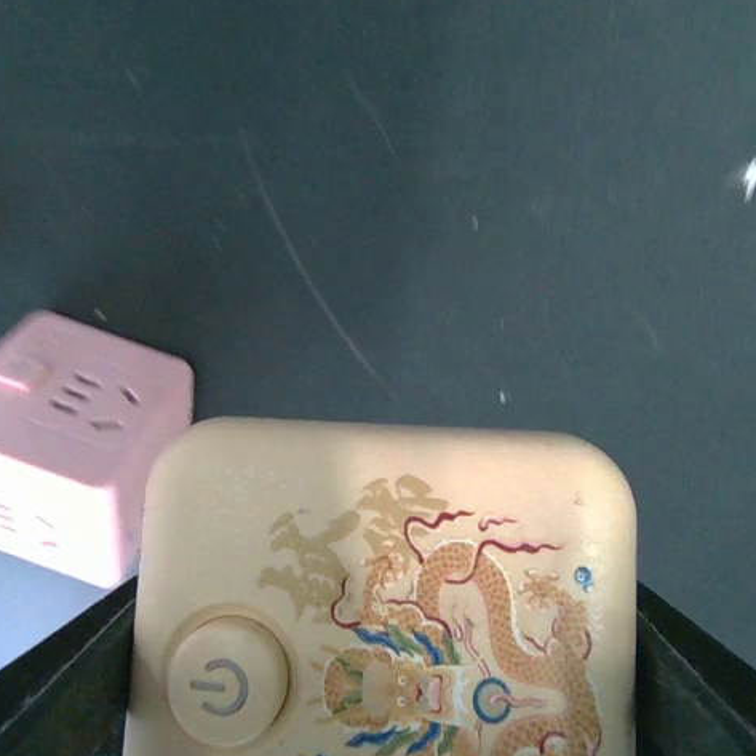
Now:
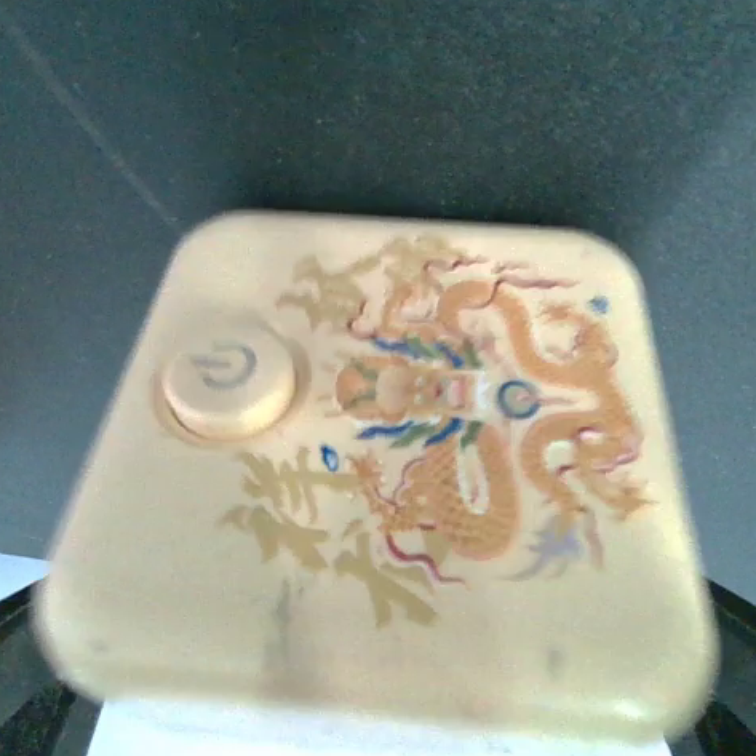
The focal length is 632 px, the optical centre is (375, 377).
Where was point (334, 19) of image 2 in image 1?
[405, 242]
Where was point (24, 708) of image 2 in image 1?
on the gripper
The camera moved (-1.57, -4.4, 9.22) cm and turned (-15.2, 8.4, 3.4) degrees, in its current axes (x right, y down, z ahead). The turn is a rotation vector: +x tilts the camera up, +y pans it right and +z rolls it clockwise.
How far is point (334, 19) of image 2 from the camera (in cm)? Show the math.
In image 1: (405, 242)
Lens distortion: small
Corrected for the turn = (405, 242) rotated by (15.2, -8.4, -3.4) degrees = (296, 51)
Shift in x = 296 − 334 = -38 px
Pixels from centre = 296 − 375 = -79 px
Depth = (focal length × move right − pixels from centre × move ahead) / shift = (632 × (-1.57) − (-79) × 9.22) / (-38) = (-992.24 − (-728.38)) / (-38) = -263.86 / (-38) = 6.9 cm
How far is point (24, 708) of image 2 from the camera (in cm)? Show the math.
In image 1: it moves with the camera, so can't triangulate
Estimated depth ≈ 8.2 cm
